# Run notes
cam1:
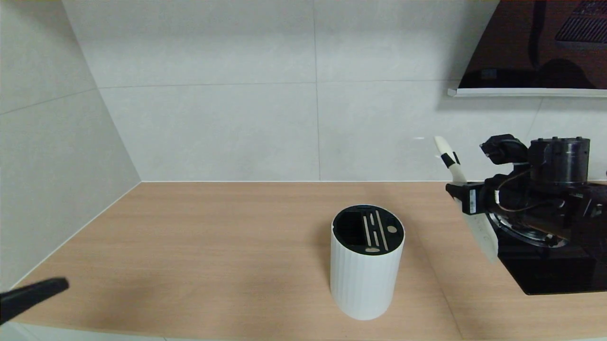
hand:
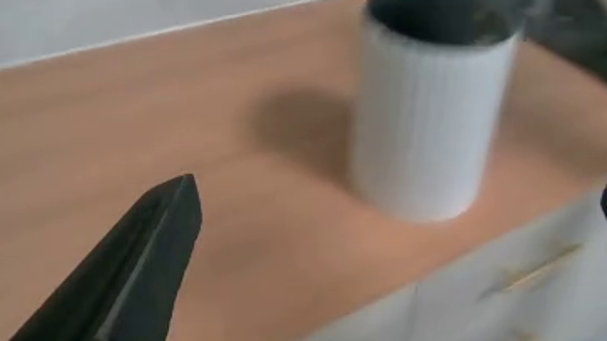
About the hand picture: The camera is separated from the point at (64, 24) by 84 centimetres.
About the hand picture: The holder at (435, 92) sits 46 centimetres from the camera.
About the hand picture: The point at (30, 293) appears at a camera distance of 49 centimetres.
